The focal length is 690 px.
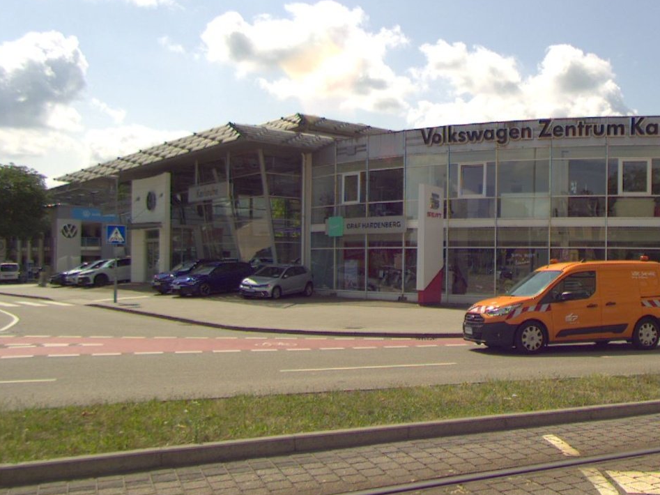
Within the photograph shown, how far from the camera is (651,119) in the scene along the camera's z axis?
2541cm

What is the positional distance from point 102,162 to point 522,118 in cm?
2798

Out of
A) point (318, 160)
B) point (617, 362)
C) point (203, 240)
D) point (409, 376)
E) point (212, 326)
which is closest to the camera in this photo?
point (409, 376)

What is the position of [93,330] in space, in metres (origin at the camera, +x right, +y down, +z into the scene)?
(-5.57, 1.89, 17.38)

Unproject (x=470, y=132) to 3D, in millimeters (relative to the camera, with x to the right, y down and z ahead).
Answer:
(5870, -4633, 28283)

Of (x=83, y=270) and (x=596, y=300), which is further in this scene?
(x=83, y=270)

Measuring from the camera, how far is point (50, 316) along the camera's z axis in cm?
2116

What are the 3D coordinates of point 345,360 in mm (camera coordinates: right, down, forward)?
(276, 1823, 11649)

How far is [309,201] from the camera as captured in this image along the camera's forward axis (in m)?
35.1

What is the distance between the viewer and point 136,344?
46.1 feet

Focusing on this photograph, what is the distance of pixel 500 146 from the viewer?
2852 cm

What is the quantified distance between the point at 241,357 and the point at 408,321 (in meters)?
8.02

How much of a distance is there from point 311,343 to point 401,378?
5.44 meters

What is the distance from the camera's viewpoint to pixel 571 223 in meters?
27.0

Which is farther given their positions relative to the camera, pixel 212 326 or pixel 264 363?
pixel 212 326

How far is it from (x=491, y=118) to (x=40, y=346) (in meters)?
19.8

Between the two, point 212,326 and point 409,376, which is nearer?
point 409,376

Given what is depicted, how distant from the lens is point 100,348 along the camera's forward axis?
12999 mm

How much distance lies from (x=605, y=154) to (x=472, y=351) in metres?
19.1

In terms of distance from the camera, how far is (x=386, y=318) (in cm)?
2019

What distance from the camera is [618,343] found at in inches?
539

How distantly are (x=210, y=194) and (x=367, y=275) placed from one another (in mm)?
14118

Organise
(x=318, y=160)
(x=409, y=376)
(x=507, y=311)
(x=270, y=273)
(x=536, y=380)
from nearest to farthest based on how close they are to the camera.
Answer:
(x=536, y=380) < (x=409, y=376) < (x=507, y=311) < (x=270, y=273) < (x=318, y=160)
